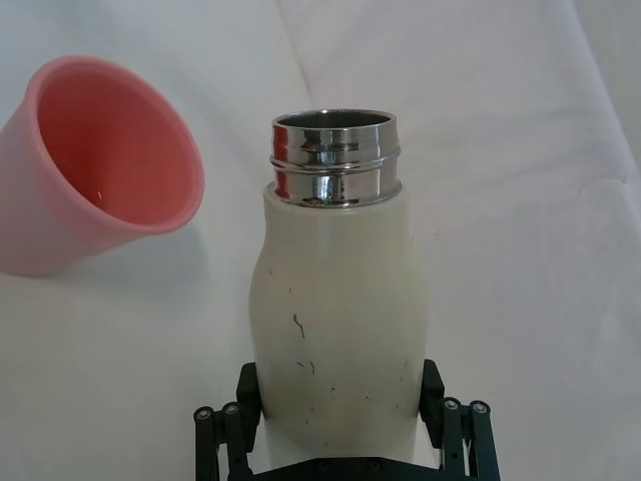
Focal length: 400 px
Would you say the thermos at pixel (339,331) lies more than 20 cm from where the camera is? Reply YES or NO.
NO
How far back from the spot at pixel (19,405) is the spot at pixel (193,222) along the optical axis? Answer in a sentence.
The depth gap between the spot at pixel (19,405) and the farther spot at pixel (193,222) is 11.6 cm.
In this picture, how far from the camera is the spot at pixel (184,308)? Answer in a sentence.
Relative to the camera, the spot at pixel (184,308) sits at a depth of 24.3 cm.
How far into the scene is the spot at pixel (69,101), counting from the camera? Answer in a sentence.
The camera is separated from the spot at pixel (69,101) by 14.7 cm.
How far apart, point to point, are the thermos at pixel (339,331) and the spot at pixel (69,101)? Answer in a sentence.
Measured in 3D, the distance from the thermos at pixel (339,331) to the spot at pixel (69,101) is 13.1 cm.
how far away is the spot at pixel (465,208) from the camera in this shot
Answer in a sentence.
Looking through the camera, the spot at pixel (465,208) is about 44.9 cm away.
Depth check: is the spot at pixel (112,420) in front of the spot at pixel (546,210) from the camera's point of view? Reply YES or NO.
YES
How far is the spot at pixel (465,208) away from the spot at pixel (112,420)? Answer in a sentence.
The spot at pixel (465,208) and the spot at pixel (112,420) sit about 39.2 cm from each other.
